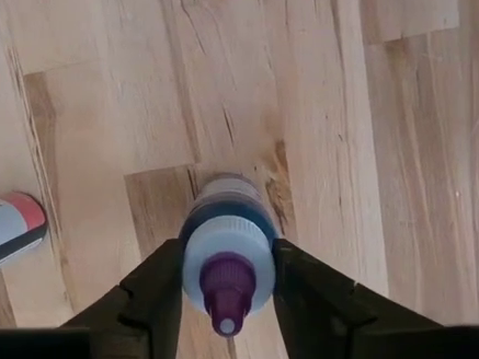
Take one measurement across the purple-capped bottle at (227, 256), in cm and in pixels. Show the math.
Actual size ~ 2.3 cm
Opposite edges: (185, 256), (271, 256)
Size in the image = 271 - 185 = 86 px
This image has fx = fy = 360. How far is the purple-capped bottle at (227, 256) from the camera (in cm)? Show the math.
Distance = focal length * actual size / size in the image = 360 * 2.3 / 86 = 9.6 cm
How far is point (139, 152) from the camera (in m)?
0.192
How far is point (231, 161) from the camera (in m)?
0.188
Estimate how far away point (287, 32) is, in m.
0.174
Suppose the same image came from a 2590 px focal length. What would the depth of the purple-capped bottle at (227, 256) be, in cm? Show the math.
Distance = focal length * actual size / size in the image = 2590 * 2.3 / 86 = 69.3 cm
